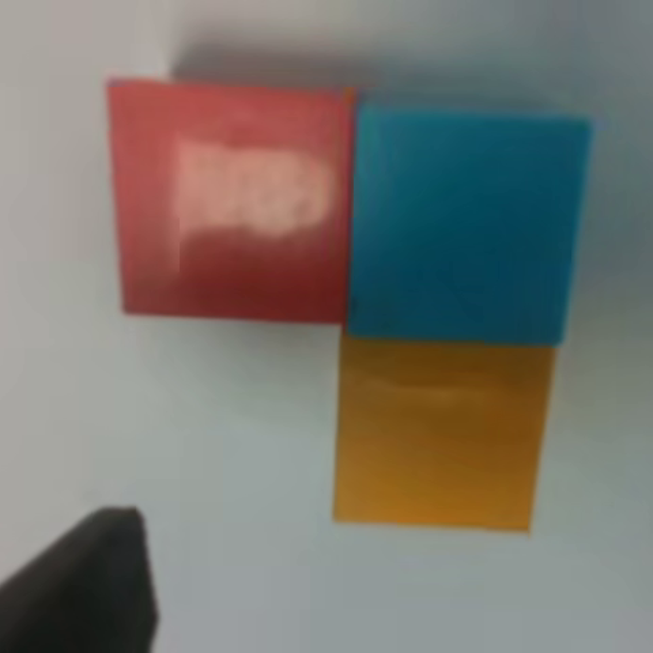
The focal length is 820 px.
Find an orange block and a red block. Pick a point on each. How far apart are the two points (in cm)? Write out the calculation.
Orange block: at (437, 429), depth ≈ 15.6 cm
Red block: at (236, 197), depth ≈ 14.0 cm
Difference across the image ≈ 5.4 cm
Depth difference = 15.6 - 14.0 = 1.6 cm
Total distance = √(difference across the image² + depth difference²) = √(5.4² + 1.6²) = 5.6 cm
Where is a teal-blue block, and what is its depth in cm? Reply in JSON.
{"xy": [464, 225], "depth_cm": 13.9}
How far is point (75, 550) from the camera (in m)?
0.101
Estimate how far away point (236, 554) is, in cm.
20.7
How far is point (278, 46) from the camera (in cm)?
16.9
